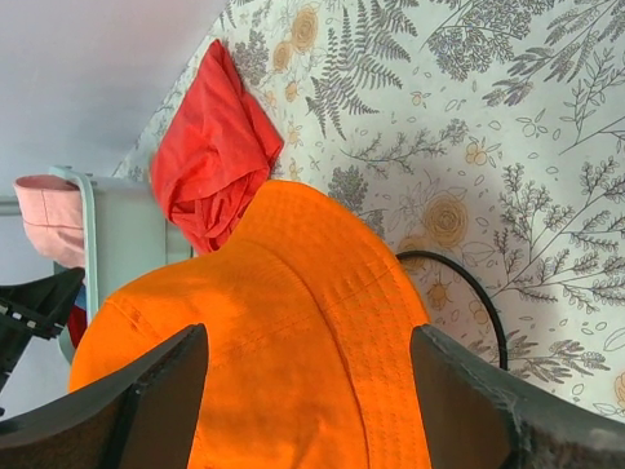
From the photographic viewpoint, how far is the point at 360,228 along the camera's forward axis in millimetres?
274

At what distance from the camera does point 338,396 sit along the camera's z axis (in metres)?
0.24

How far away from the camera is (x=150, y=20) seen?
0.58m

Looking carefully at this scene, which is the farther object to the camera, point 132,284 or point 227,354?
point 132,284

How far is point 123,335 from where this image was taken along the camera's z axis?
0.25 m

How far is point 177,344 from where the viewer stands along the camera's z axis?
4.77 inches

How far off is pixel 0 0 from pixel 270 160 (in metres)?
0.30

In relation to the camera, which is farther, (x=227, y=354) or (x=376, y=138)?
(x=376, y=138)

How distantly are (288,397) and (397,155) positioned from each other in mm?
229

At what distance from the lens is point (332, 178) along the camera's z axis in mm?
461

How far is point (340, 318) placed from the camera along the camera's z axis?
24.9cm

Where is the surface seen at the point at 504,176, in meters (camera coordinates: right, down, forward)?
(0.123, -0.037, 0.328)

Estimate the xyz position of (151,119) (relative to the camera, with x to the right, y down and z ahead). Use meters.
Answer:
(-0.249, -0.177, 0.791)

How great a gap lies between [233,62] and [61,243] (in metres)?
0.29

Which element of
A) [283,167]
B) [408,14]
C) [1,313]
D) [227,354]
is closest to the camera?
[227,354]

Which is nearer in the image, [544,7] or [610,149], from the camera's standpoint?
[610,149]

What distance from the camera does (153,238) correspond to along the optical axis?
25.50 inches

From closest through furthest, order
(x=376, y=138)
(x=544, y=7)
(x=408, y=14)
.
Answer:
(x=544, y=7), (x=408, y=14), (x=376, y=138)

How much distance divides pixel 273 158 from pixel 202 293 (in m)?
0.29

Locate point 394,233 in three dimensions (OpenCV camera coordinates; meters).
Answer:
(0.065, -0.001, 0.405)

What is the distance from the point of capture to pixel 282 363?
236 mm

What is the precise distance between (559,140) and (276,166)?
295 millimetres

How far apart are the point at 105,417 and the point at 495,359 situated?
30.8 cm
